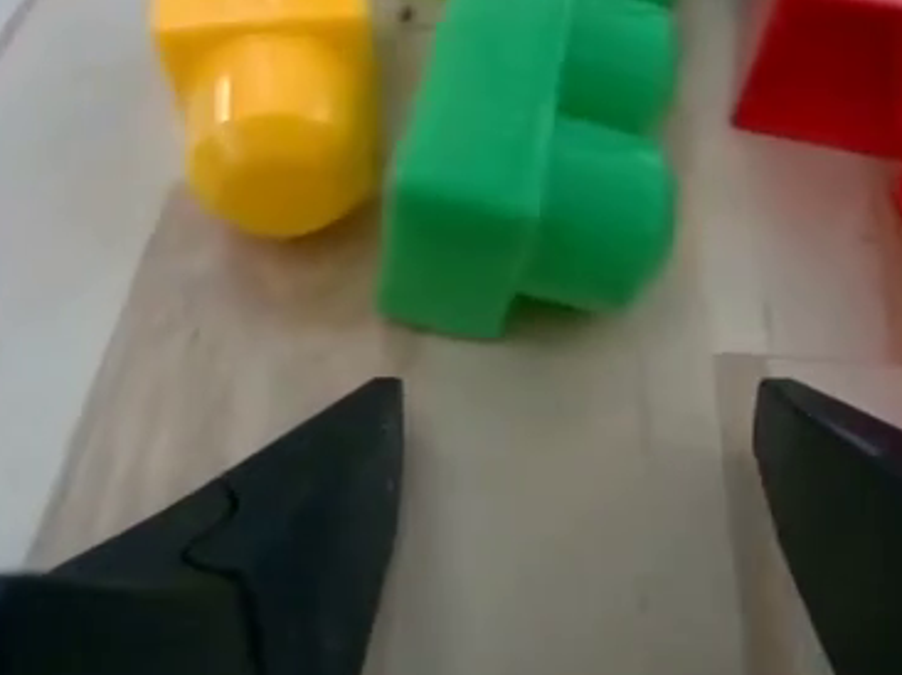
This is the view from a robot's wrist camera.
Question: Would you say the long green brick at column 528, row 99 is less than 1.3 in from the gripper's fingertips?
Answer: no

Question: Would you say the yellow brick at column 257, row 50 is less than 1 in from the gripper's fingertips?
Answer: no

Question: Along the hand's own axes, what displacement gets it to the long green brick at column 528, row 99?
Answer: left: 0.4 in / up: 1.6 in / forward: 0.2 in

